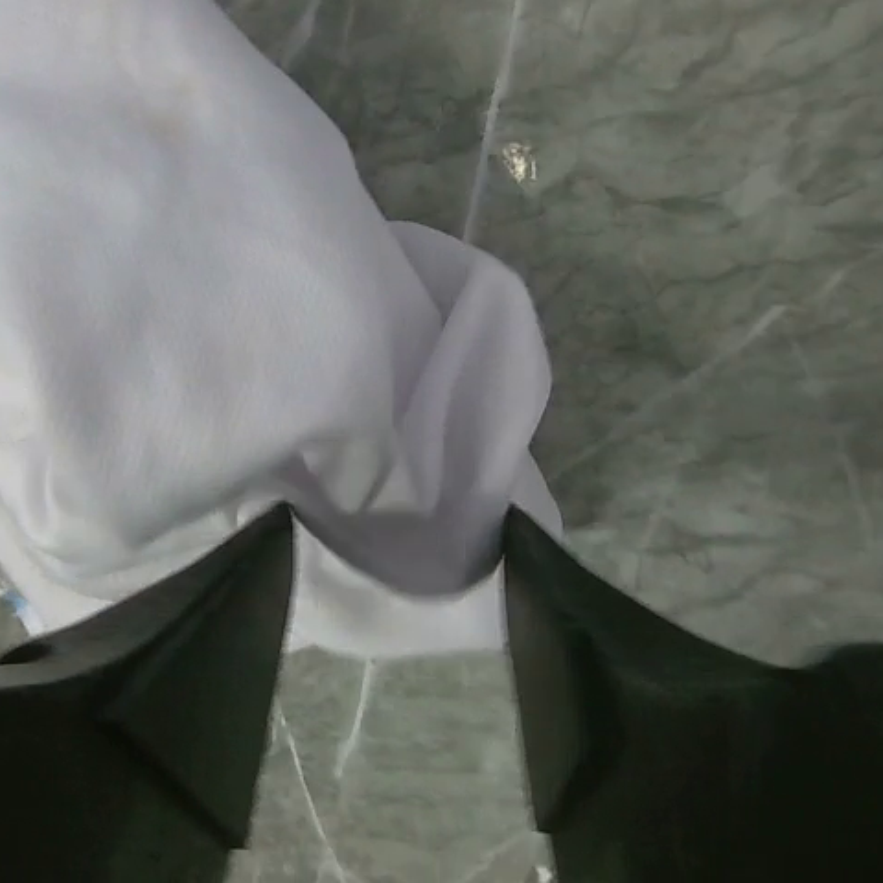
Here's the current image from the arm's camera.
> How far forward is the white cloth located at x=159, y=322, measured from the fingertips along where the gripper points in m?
0.013 meters.
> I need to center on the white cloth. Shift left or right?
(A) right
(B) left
B
